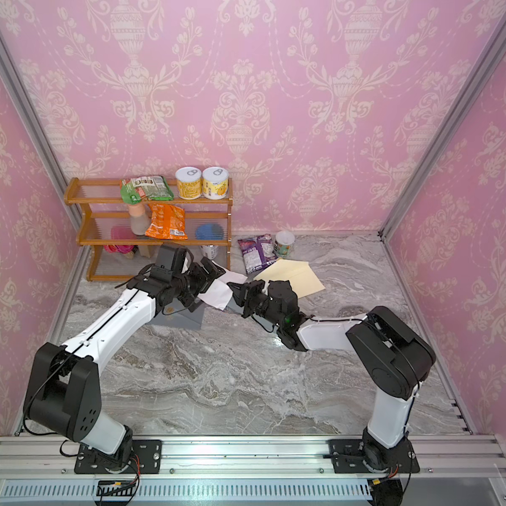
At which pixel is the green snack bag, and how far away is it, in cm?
(136, 190), 88.4 cm
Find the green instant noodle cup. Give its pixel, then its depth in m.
(284, 240), 1.116 m
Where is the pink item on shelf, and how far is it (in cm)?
(118, 232), 104.9 cm
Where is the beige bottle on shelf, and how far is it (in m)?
(139, 220), 0.978 m
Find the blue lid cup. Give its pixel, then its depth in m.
(207, 232), 1.080 m
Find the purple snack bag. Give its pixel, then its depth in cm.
(258, 252), 111.7 cm
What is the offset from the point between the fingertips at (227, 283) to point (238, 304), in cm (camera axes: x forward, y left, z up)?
-6.1, -2.8, -5.0
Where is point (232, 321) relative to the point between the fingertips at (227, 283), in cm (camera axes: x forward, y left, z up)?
8.4, -1.8, -12.5
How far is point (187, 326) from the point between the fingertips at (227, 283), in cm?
19.7
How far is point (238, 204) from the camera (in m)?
1.153
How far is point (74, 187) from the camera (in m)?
0.943
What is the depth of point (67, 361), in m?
0.468
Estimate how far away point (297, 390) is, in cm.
85.3
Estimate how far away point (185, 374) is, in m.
0.884
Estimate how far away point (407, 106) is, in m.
0.882
